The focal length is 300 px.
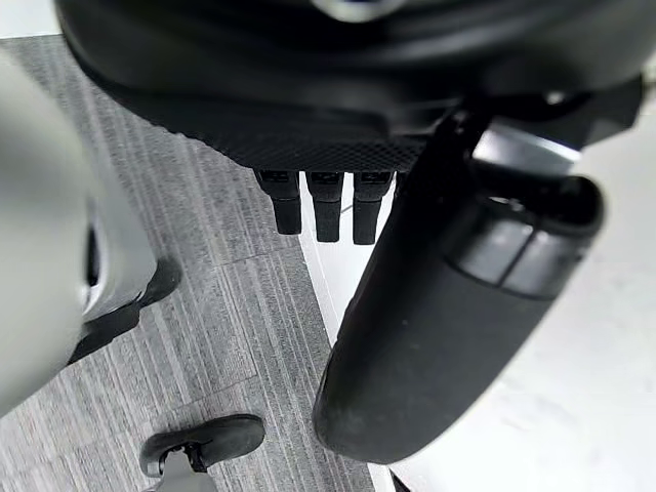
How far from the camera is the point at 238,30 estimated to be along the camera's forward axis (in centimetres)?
4.1

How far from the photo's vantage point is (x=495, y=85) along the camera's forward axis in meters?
0.047

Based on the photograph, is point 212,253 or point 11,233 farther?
point 212,253

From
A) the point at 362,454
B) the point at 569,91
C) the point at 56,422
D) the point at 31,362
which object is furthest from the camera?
the point at 56,422

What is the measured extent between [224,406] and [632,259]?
0.606 metres

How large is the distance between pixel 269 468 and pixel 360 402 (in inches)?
25.22

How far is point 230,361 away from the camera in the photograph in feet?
1.849

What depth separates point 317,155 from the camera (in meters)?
0.078

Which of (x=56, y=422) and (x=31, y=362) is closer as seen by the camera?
(x=31, y=362)

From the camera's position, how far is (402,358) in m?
0.060

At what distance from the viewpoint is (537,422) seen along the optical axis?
0.209 meters

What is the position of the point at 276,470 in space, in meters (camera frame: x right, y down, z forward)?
(-0.126, 0.404, 0.581)

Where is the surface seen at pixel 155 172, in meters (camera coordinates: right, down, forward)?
(-0.328, -0.151, 0.538)

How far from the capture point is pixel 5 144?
154mm

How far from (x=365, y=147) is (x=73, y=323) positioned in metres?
0.226

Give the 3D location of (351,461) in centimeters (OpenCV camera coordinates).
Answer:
(1.7, 42.2, 63.4)

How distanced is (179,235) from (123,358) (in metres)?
0.225

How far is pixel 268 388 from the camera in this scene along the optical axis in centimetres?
58.5

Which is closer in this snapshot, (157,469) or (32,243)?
(32,243)

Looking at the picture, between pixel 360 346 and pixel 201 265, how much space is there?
555mm

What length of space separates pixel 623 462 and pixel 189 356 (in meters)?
0.572

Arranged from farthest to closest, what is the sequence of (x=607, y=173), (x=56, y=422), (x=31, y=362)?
(x=56, y=422), (x=31, y=362), (x=607, y=173)

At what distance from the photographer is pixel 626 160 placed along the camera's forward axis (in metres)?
0.128
